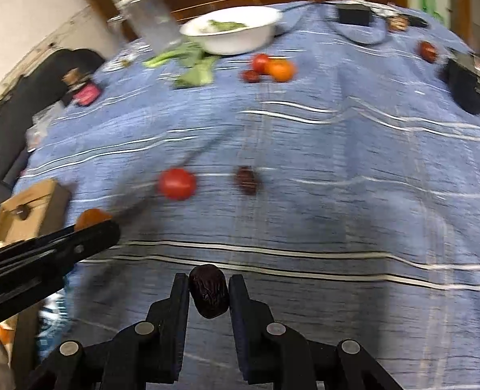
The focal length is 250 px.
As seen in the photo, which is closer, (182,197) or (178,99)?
(182,197)

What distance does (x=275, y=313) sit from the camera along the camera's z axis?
149mm

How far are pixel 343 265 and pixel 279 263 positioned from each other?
1.79 inches

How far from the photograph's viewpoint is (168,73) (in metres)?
0.376

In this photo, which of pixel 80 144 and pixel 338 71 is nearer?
pixel 338 71

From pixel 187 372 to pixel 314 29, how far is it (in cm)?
48.4

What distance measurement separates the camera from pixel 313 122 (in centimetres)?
22.7

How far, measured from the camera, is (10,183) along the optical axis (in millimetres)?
784

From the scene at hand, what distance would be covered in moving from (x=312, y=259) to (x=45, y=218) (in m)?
0.292

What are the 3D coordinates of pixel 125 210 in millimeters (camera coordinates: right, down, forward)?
(-117, 15, 235)

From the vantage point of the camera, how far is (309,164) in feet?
0.675

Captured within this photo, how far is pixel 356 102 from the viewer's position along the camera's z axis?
20.6 centimetres

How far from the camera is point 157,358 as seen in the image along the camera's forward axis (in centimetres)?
6.0

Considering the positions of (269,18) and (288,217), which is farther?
(269,18)

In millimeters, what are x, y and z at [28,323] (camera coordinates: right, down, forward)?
(-229, 140, 170)

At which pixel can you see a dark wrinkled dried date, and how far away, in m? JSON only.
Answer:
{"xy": [209, 296], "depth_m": 0.103}

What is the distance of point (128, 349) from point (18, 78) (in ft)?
5.149

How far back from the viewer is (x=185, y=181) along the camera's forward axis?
0.688 ft
